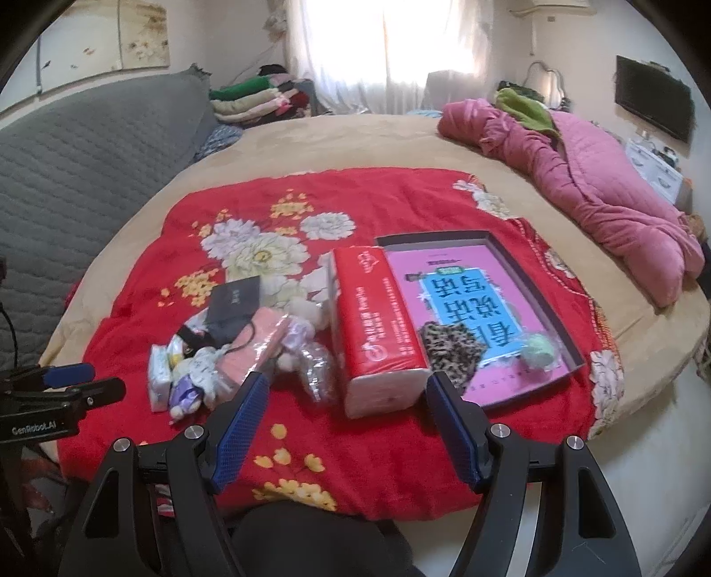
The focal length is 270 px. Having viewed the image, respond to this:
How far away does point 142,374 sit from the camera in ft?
1.006

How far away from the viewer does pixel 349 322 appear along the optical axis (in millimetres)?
256

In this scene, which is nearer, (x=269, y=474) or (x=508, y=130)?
(x=269, y=474)

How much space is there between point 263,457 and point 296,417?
0.057 m

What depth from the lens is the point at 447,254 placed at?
0.452 metres

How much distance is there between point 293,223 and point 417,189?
307 mm

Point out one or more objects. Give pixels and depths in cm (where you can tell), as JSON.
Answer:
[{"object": "red tissue pack", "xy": [378, 324], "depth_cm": 25.4}, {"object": "dark screen", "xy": [653, 102]}, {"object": "grey quilted headboard", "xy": [80, 151]}, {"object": "leopard-print cloth", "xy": [449, 346], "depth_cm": 29.2}, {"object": "pale green ball", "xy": [540, 351], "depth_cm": 26.4}, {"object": "shallow box tray", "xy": [516, 296], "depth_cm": 38.0}]

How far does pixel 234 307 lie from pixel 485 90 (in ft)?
11.311

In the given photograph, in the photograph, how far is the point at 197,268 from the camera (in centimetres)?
47.6

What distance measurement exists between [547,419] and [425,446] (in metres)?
0.159

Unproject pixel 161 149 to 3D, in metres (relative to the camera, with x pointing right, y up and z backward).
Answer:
(-0.843, 0.687, -0.864)

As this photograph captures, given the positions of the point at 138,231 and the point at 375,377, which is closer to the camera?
the point at 375,377

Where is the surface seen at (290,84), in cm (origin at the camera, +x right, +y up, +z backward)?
(-54.5, 199.5, -187.2)

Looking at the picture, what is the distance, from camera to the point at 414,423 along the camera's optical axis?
10.36 inches

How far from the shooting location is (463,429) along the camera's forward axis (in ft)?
0.257

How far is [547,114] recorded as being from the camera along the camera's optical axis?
0.727 metres

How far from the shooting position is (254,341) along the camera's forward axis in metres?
0.266

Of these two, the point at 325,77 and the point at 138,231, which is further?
the point at 325,77
